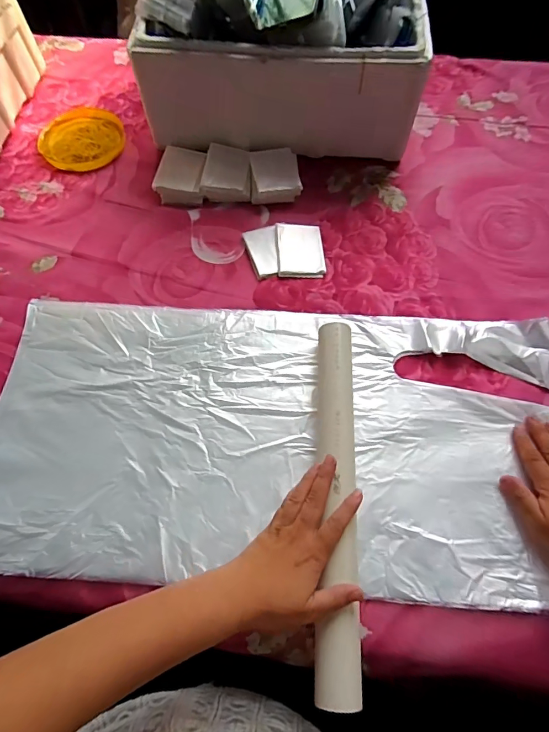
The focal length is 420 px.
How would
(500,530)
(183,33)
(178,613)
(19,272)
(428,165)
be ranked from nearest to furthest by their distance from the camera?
(178,613) < (500,530) < (183,33) < (19,272) < (428,165)

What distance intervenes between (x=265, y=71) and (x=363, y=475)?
0.512 metres

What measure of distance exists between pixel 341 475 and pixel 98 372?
31.1 cm

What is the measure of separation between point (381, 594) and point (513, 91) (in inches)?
31.86

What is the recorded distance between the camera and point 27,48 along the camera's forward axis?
0.691 meters

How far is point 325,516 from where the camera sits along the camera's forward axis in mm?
388

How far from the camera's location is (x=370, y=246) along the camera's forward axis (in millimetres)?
582

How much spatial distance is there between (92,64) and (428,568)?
0.947 meters

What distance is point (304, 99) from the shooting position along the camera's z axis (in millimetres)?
567

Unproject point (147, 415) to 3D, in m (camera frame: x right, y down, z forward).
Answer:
(-0.146, 0.057, 0.480)

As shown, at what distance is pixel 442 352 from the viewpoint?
494 millimetres

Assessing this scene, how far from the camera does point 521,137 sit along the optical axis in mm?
660

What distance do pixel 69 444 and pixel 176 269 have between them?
0.262m

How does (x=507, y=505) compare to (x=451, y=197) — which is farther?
(x=451, y=197)

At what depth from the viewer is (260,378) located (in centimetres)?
49.8

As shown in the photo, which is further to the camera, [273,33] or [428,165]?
[428,165]

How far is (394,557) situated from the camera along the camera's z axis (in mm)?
409

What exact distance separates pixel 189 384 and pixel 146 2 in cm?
50.0

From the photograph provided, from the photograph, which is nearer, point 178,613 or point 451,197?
point 178,613

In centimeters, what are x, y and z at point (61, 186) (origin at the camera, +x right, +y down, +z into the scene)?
(-32.7, -27.6, 64.0)

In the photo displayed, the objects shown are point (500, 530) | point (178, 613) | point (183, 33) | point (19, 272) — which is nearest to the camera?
point (178, 613)

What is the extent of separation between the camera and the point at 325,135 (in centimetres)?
61.1

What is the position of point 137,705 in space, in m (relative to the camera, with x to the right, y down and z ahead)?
(-0.127, 0.317, 0.389)
